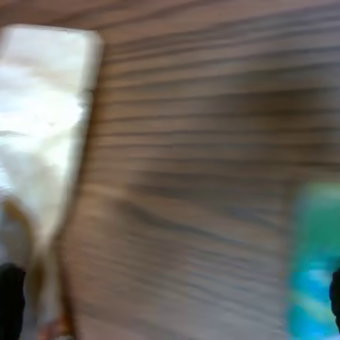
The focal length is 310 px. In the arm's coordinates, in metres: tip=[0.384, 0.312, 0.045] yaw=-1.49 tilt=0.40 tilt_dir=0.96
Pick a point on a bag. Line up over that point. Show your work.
Bag: pixel (27, 132)
Spot straight below the gripper: (219, 225)
Offset right in the image ≈ -0.079 m
Offset up in the image ≈ 0.043 m
Image right, in the arm's axes = (cos(yaw), sin(yaw)) = (cos(-1.49), sin(-1.49)) = (0.081, -0.997)
Image up, in the arm's axes = (-sin(yaw), cos(yaw)) = (0.997, 0.081)
Move = offset right · image right + offset up · image up = -0.079 · (0.081, -0.997) + 0.043 · (0.997, 0.081) = (0.036, 0.082) m
Target = tip + move = (0.384, 0.312) + (0.036, 0.082) = (0.420, 0.394) m
Length of the move = √(0.036² + 0.082²) = 0.090 m
Lined up before moving (within 0.02 m)? 0.090 ≥ 0.02, so no
